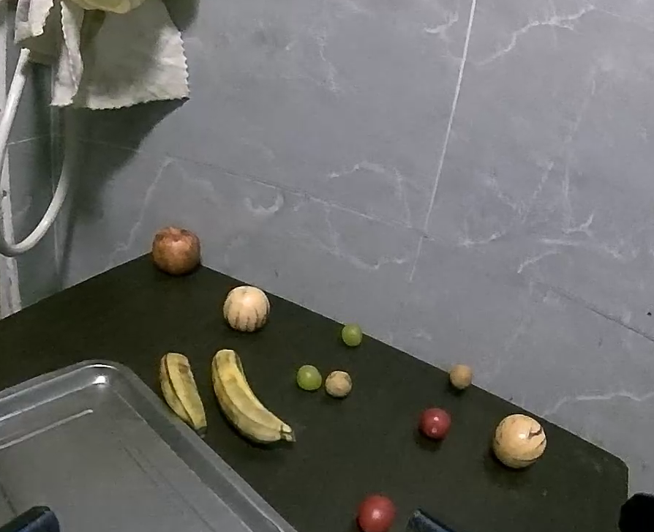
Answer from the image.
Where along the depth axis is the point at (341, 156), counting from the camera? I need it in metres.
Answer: The depth is 0.610 metres.
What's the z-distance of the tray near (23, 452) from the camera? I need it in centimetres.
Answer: I'd estimate 37.8 centimetres.
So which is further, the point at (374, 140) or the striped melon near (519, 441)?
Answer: Probably the point at (374, 140).
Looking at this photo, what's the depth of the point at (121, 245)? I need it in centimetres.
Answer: 81.0 centimetres.
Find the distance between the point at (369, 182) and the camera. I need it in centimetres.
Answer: It's 60.5 centimetres away.
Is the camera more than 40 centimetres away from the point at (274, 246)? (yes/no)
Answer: yes
